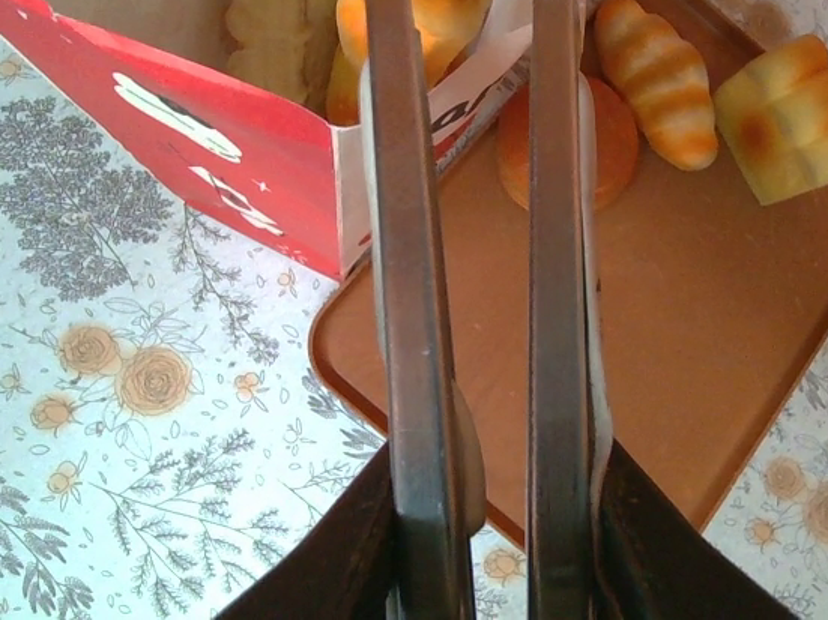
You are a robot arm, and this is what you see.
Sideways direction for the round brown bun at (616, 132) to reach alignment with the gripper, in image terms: left.
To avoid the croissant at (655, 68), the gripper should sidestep left.
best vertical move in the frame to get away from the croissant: down
